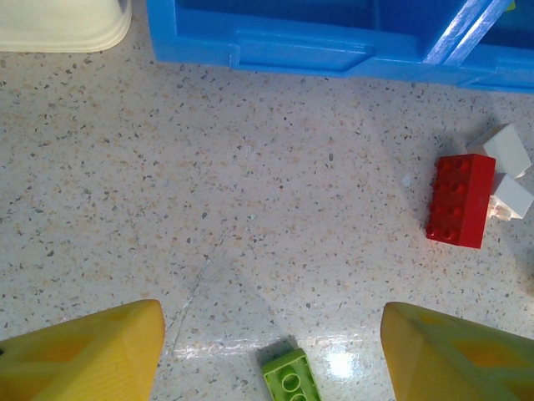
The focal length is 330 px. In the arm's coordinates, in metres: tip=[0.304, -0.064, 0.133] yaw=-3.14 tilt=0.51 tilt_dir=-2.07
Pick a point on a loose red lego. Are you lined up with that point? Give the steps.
Loose red lego: at (459, 200)
Where the gripper would land: (222, 247)
Gap right in the picture ≈ 0.159 m
Gap up in the picture ≈ 0.031 m
Picture right, in the arm's axes = (cos(yaw), sin(yaw)) = (cos(-3.14), sin(-3.14)) = (-1.000, -0.002)
Picture up, in the arm's axes = (-sin(yaw), cos(yaw)) = (0.002, -1.000)
Move = gap right × picture right + gap up × picture up = 0.159 × (-1.000, -0.002) + 0.031 × (0.002, -1.000) = (-0.159, -0.031) m
New position = tip + move = (0.304, -0.064) + (-0.159, -0.031) = (0.145, -0.095) m
Distance to move = √((-0.159)² + (-0.031)²) = 0.162 m
Lined up (within 0.02 m)? 0.162 ≥ 0.02, so no
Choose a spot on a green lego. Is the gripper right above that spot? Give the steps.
Green lego: at (290, 380)
Where the gripper would land: (222, 247)
Gap right in the picture ≈ 0.045 m
Gap up in the picture ≈ -0.091 m
Picture right, in the arm's axes = (cos(yaw), sin(yaw)) = (cos(-3.14), sin(-3.14)) = (-1.000, -0.002)
Picture up, in the arm's axes = (-sin(yaw), cos(yaw)) = (0.002, -1.000)
Move = gap right × picture right + gap up × picture up = 0.045 × (-1.000, -0.002) + (-0.091) × (0.002, -1.000) = (-0.045, 0.091) m
New position = tip + move = (0.304, -0.064) + (-0.045, 0.091) = (0.259, 0.027) m
Distance to move = √((-0.045)² + 0.091²) = 0.102 m
Lined up (within 0.02 m)? 0.102 ≥ 0.02, so no
